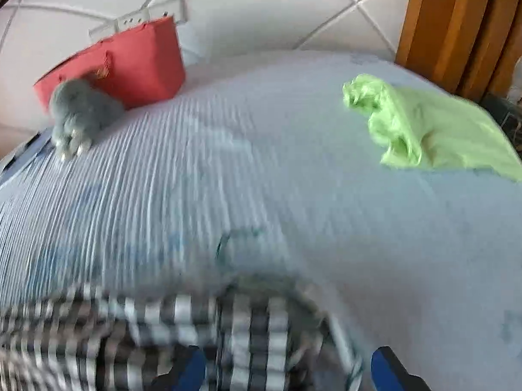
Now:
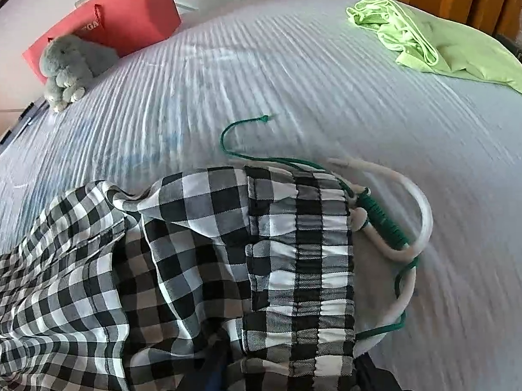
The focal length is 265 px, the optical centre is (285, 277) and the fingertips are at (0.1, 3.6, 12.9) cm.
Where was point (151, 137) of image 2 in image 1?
[155, 232]
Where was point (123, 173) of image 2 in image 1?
[131, 267]
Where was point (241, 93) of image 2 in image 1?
[236, 193]
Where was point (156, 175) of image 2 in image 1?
[161, 279]
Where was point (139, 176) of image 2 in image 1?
[145, 277]
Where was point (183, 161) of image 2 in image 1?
[185, 269]
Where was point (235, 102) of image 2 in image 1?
[230, 205]
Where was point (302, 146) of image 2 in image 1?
[284, 267]
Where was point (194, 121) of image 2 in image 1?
[194, 222]
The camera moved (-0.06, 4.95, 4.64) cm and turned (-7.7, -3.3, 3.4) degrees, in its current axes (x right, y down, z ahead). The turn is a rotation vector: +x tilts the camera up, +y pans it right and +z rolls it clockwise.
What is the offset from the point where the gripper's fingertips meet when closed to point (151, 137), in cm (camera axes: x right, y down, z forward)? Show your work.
Same point in image 1: (155, 232)
Lens distortion: too large to triangulate
Estimated depth ≈ 17.3 cm
Right of the camera ≈ -11.0 cm
Down from the camera ≈ -11.4 cm
From the fingertips = (right, down, depth) - fingertips = (-11.0, -11.4, 17.3) - (0.1, 3.6, 12.9) = (-11.1, -15.0, 4.4) cm
Between the fingers? no
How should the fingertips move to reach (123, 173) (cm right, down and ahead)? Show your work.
Same point in image 1: (131, 267)
Lens distortion: too large to triangulate
Estimated depth ≈ 16.6 cm
Right of the camera ≈ -12.7 cm
Down from the camera ≈ -8.1 cm
From the fingertips = (right, down, depth) - fingertips = (-12.7, -8.1, 16.6) - (0.1, 3.6, 12.9) = (-12.8, -11.7, 3.7) cm
Between the fingers? no
